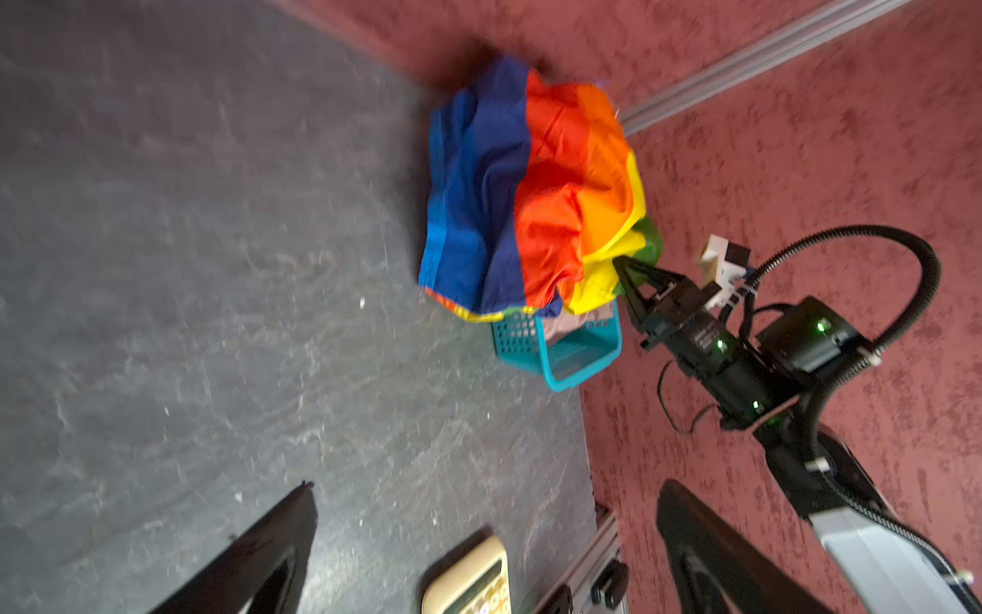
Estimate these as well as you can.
In the gripper frame, the vertical correction needed to align with the cream calculator located at <467, 579> is 34.7 cm down.
The left-right offset of the cream calculator located at <467, 579> with respect to the end effector is 2.0 cm to the left.
The fingertips would draw even with the cream calculator located at <467, 579> after a forward move of 15.7 cm.
